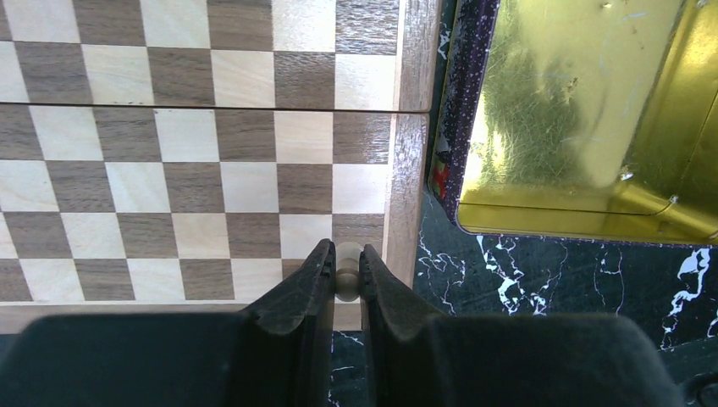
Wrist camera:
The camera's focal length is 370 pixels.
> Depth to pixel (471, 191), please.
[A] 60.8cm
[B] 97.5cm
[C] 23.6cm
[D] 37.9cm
[C]
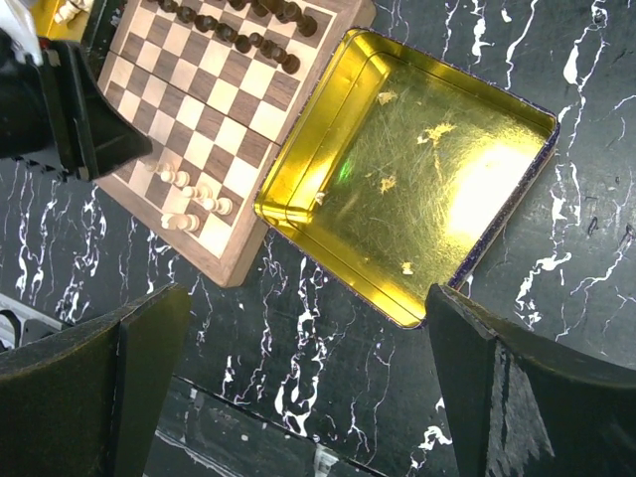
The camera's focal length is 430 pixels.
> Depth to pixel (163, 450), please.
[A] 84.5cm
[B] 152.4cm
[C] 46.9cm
[C]
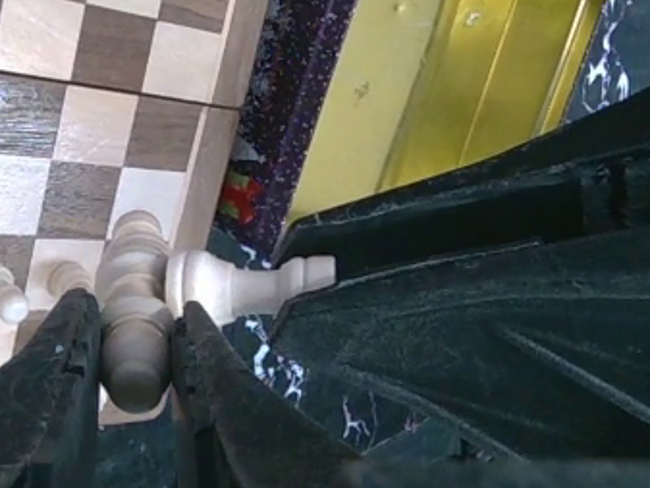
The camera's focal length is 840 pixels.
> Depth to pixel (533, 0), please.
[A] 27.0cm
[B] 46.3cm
[B]
